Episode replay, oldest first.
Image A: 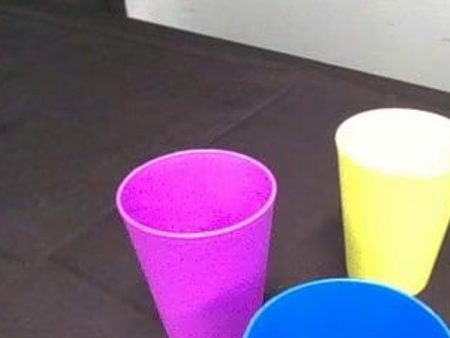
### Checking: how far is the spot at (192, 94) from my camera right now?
52.2 cm

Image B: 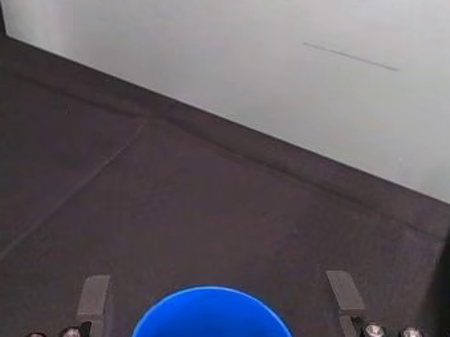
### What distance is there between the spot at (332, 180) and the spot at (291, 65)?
33.1 cm

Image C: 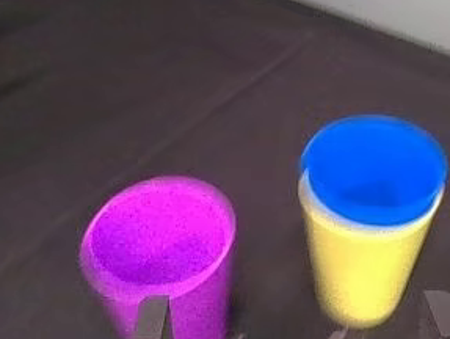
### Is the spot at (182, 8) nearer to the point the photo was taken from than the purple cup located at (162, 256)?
nope

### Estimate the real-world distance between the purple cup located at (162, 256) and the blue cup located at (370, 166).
11.5 cm

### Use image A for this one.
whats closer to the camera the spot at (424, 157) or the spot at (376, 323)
the spot at (376, 323)

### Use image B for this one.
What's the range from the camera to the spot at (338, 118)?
71.9 cm

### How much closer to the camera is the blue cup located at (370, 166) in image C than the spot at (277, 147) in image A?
12.2 cm

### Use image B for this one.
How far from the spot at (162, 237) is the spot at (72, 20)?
65.5 cm

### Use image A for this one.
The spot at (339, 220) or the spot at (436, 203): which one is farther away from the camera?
the spot at (339, 220)

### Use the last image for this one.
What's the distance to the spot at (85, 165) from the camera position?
43.4 cm

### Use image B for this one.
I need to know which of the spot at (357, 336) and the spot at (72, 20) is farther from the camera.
the spot at (72, 20)

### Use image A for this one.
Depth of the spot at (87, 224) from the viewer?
36.6 cm

